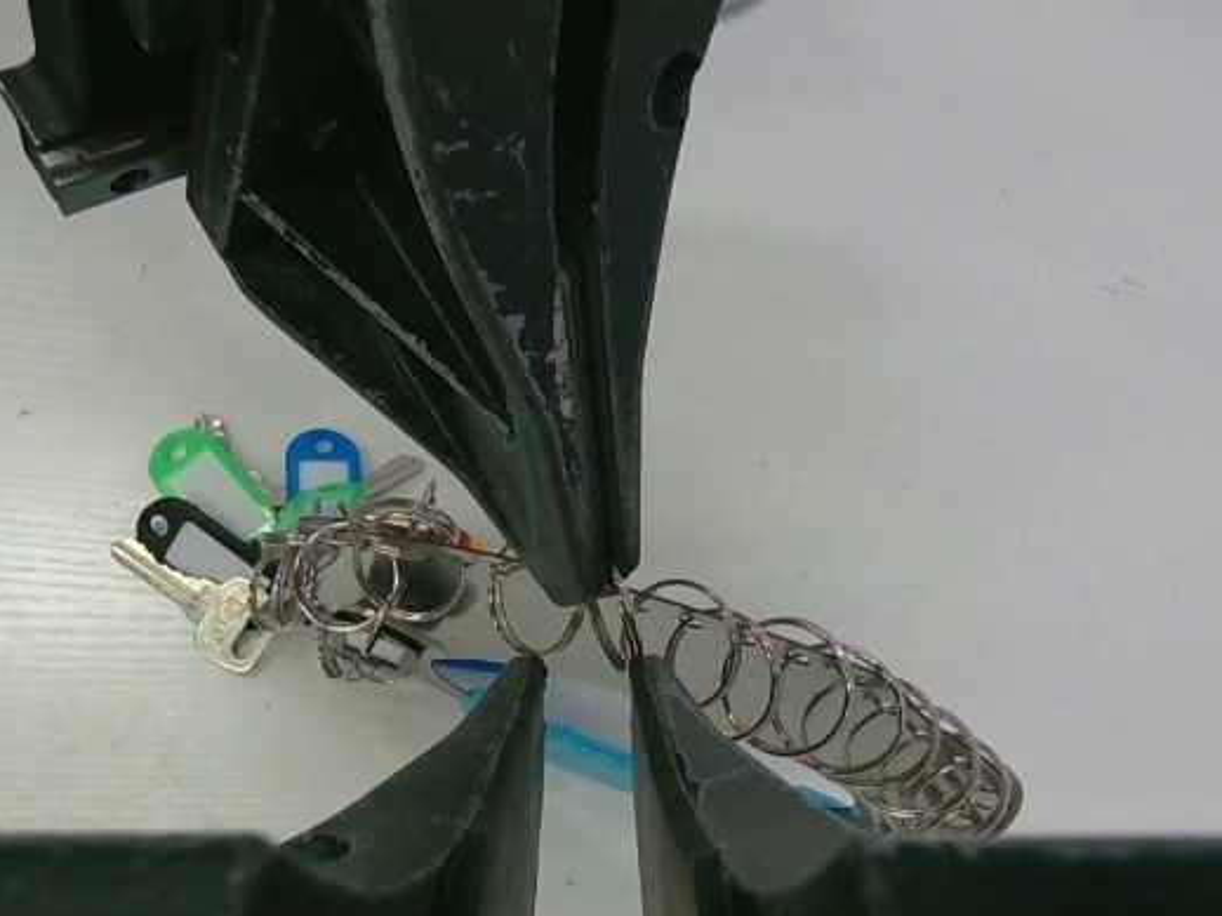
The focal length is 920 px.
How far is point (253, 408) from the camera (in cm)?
28.1
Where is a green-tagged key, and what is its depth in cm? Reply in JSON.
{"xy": [194, 469], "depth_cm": 27.0}
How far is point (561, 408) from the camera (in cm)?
12.4
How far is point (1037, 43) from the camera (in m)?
0.433
